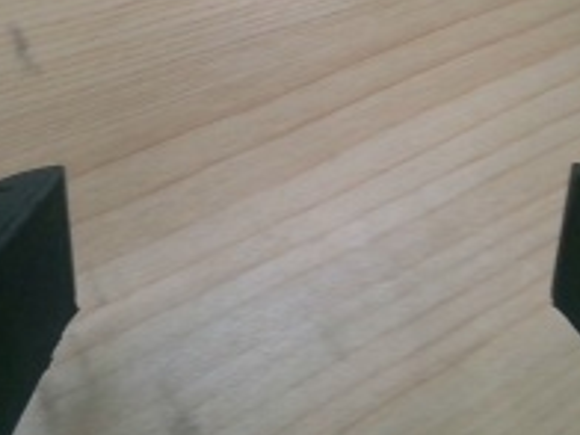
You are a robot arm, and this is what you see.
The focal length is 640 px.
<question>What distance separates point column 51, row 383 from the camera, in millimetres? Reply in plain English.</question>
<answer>Point column 51, row 383 appears at a camera distance of 121 mm.</answer>
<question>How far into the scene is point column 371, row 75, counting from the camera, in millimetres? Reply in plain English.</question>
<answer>Point column 371, row 75 lies at roughly 167 mm from the camera.</answer>
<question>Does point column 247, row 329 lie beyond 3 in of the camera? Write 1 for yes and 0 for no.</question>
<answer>1</answer>
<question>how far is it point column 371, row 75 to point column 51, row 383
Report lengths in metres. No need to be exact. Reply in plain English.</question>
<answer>Measured point to point, point column 371, row 75 and point column 51, row 383 are 0.11 m apart.</answer>
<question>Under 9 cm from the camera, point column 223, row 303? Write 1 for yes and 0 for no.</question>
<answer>0</answer>
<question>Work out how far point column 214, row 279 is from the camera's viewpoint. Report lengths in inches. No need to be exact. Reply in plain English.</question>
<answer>Point column 214, row 279 sits 5 in from the camera.</answer>
